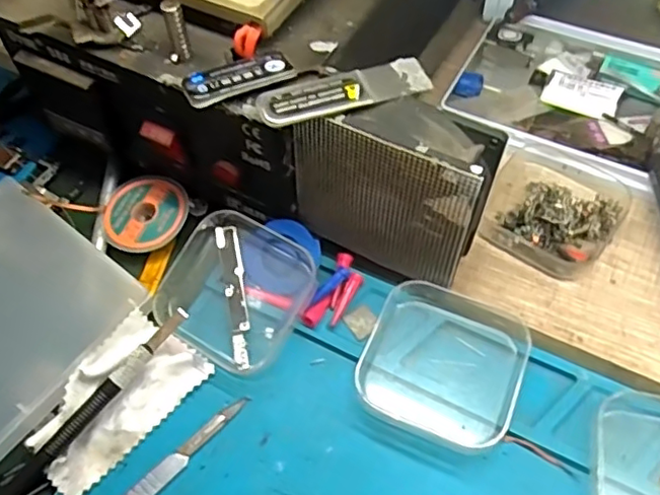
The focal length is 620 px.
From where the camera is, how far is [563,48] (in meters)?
0.392

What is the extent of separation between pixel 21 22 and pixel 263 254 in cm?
15.0

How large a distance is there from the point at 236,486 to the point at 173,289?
0.094m

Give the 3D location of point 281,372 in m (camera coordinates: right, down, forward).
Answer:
(-0.021, 0.055, 0.272)

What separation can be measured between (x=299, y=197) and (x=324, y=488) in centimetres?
12.8

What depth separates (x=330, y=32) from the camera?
272 mm

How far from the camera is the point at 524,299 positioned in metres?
0.298

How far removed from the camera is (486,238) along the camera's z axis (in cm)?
31.6

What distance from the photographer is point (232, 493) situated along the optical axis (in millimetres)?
247

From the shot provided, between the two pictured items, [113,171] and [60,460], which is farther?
[113,171]

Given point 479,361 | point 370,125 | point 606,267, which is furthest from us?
point 606,267

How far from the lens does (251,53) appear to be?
0.264 m

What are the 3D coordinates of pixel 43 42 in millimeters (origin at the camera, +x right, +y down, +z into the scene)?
(-132, -94, 281)

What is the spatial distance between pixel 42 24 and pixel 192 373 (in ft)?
0.561

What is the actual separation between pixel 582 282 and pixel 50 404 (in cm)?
24.8

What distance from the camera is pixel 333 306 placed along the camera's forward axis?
0.286m

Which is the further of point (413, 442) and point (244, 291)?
point (244, 291)

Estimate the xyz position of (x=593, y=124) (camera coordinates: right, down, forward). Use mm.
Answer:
(145, -68, 349)

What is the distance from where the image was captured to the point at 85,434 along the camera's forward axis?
255 millimetres

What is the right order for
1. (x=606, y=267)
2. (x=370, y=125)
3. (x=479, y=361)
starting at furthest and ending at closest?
(x=606, y=267) > (x=479, y=361) > (x=370, y=125)

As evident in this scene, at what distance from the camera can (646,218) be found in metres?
0.322

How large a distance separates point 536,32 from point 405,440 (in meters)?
0.269
